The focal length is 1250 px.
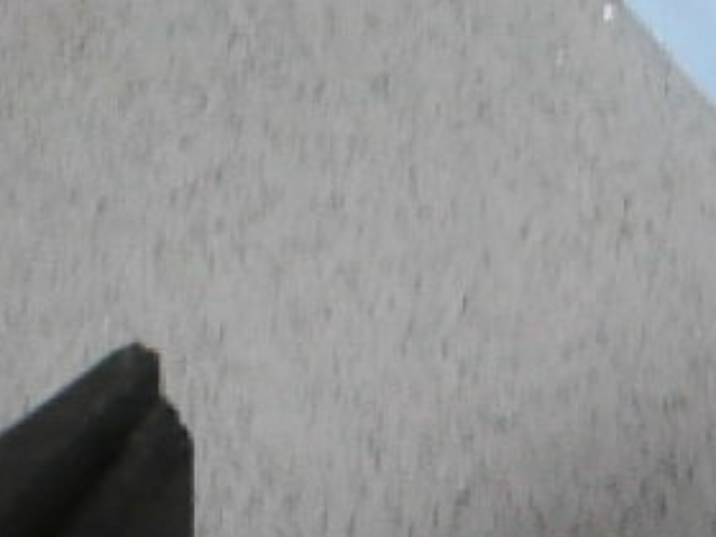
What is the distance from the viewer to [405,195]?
1.276ft

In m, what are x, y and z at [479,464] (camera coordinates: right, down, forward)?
(0.034, 0.054, 0.352)

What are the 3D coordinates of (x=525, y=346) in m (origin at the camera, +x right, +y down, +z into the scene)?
(0.048, 0.023, 0.363)

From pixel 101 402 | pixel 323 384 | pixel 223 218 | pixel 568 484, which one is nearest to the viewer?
pixel 101 402

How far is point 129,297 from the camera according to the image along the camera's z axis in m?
0.389

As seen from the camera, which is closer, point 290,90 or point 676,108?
point 676,108

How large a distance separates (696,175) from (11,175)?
215 millimetres

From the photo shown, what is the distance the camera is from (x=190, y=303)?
38.5cm

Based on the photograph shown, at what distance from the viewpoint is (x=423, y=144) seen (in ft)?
1.297

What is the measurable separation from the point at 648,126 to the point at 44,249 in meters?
0.190

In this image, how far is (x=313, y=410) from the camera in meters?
0.366

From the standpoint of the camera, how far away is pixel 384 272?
0.380 metres

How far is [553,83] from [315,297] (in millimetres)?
103

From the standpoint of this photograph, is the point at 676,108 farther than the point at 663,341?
Yes

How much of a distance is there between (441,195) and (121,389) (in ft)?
0.945

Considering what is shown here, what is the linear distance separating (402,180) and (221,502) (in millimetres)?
109

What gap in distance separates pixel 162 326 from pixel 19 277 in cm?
4.8

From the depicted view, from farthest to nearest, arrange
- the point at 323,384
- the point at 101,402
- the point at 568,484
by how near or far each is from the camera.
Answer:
1. the point at 323,384
2. the point at 568,484
3. the point at 101,402

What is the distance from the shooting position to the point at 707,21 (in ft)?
1.169

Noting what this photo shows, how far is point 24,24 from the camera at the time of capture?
438 mm

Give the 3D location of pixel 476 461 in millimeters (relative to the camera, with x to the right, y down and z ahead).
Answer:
(33, 53, 352)

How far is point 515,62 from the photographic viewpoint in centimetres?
40.2

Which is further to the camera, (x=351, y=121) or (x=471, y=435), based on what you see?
(x=351, y=121)
